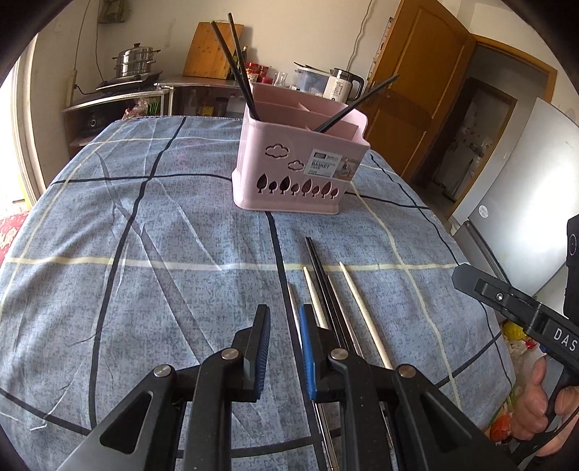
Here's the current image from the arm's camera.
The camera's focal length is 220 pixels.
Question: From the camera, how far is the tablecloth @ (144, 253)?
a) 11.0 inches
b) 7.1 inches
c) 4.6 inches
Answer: b) 7.1 inches

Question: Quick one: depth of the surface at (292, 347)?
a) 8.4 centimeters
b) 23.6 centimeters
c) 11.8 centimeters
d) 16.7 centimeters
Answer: d) 16.7 centimeters

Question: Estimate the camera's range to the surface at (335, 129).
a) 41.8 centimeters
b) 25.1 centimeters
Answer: b) 25.1 centimeters

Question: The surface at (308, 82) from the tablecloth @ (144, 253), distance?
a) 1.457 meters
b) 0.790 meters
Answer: a) 1.457 meters

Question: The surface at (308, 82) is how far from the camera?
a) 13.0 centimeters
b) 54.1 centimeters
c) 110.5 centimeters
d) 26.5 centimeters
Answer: c) 110.5 centimeters

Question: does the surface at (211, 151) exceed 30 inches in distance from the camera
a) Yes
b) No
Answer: b) No

